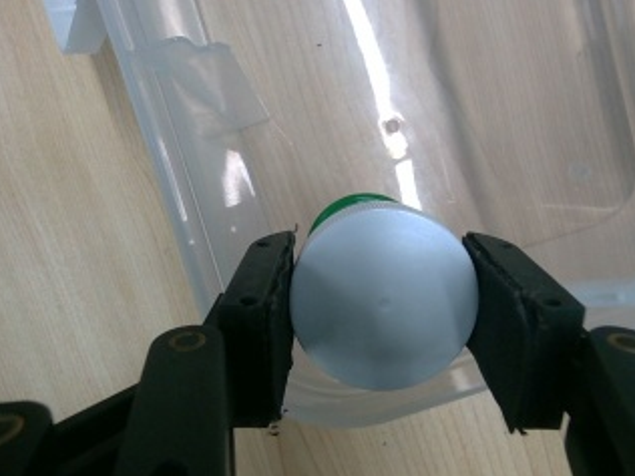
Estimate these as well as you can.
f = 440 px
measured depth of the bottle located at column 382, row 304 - 8.7 cm
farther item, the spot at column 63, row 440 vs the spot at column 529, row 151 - The spot at column 529, row 151
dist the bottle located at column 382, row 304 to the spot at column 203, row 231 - 13.5 cm
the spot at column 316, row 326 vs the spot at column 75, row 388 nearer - The spot at column 316, row 326
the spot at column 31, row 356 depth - 21.1 cm
